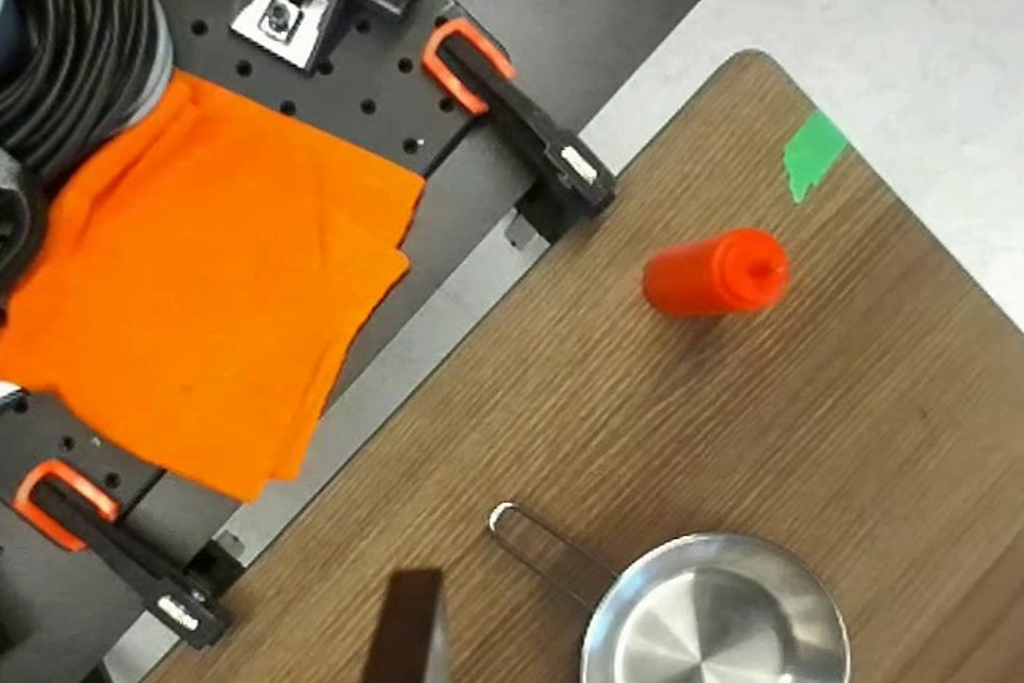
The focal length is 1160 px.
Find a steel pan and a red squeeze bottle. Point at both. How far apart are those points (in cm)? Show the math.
Steel pan: at (711, 674), depth: about 59.0 cm
Red squeeze bottle: at (708, 274), depth: about 48.7 cm
Difference across the image: about 18.6 cm
Depth difference = 59.0 - 48.7 = 10.3 cm
Distance = sqrt(difference across the image^2 + depth difference^2) = sqrt(18.6^2 + 10.3^2) = 21.3 cm
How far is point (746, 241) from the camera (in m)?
0.48
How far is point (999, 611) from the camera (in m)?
0.62
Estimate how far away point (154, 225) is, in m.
0.49
